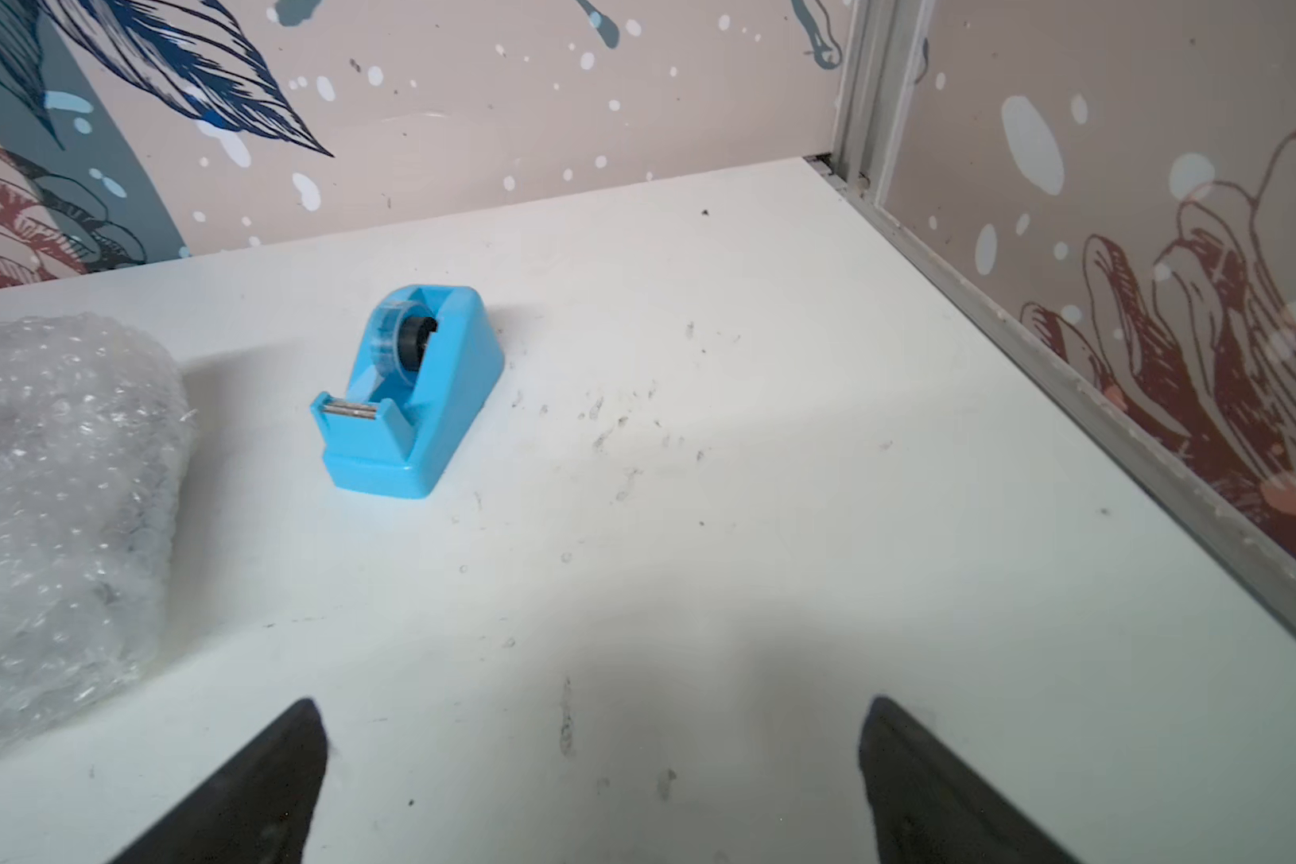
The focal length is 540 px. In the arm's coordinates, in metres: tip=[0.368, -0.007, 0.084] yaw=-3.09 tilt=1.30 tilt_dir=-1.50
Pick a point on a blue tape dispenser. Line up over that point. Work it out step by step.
Blue tape dispenser: at (430, 354)
Where the gripper would land: (616, 844)
Gap right in the image: about -0.080 m
Gap up in the image: about 0.165 m
Image right, in the arm's axes = (cos(yaw), sin(yaw)) = (cos(-3.09), sin(-3.09)) = (-0.999, -0.052)
Image up, in the arm's axes = (-sin(yaw), cos(yaw)) = (0.052, -0.999)
Move = gap right * image right + gap up * image up = -0.080 * (-0.999, -0.052) + 0.165 * (0.052, -0.999) = (0.089, -0.161) m
Goal = tip + move = (0.368, -0.007) + (0.089, -0.161) = (0.457, -0.168) m
Length of the move = sqrt(0.089^2 + (-0.161)^2) = 0.184 m
Lined up to begin with (within 0.02 m)? 0.184 >= 0.02, so no
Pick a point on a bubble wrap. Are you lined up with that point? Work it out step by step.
Bubble wrap: at (11, 433)
Where the gripper would land: (616, 844)
Gap right in the image: about -0.233 m
Gap up in the image: about 0.115 m
Image right, in the arm's axes = (cos(yaw), sin(yaw)) = (cos(-3.09), sin(-3.09)) = (-0.999, -0.052)
Image up, in the arm's axes = (-sin(yaw), cos(yaw)) = (0.052, -0.999)
Move = gap right * image right + gap up * image up = -0.233 * (-0.999, -0.052) + 0.115 * (0.052, -0.999) = (0.239, -0.103) m
Goal = tip + move = (0.368, -0.007) + (0.239, -0.103) = (0.607, -0.110) m
Length of the move = sqrt(0.239^2 + (-0.103)^2) = 0.260 m
Lined up (within 0.02 m)? 0.260 >= 0.02, so no
